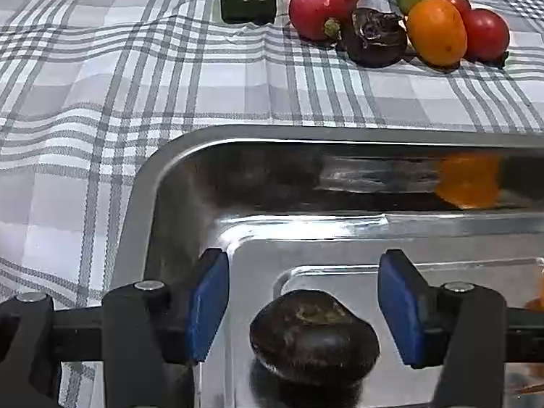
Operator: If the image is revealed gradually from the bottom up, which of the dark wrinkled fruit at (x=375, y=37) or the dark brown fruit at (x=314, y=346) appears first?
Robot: the dark brown fruit
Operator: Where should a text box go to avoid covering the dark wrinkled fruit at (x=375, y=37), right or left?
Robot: left
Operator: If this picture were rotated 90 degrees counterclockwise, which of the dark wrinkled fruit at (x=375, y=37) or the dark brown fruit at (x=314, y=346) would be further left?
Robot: the dark wrinkled fruit
